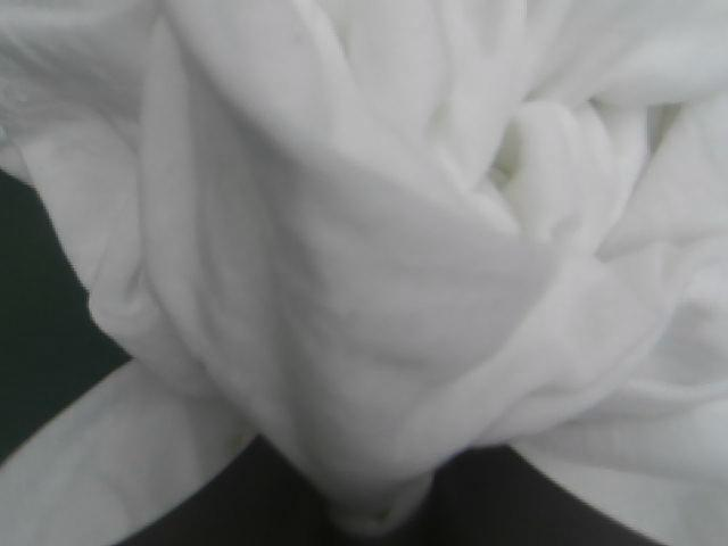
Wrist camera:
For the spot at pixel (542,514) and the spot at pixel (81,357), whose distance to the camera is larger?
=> spot at pixel (81,357)
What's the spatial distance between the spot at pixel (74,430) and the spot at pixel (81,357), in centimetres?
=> 1.6
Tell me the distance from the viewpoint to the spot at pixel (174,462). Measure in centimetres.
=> 12.4
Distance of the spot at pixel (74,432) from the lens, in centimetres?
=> 13.0
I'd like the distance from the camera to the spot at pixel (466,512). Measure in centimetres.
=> 6.5
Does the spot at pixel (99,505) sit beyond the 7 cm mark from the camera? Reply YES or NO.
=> YES.
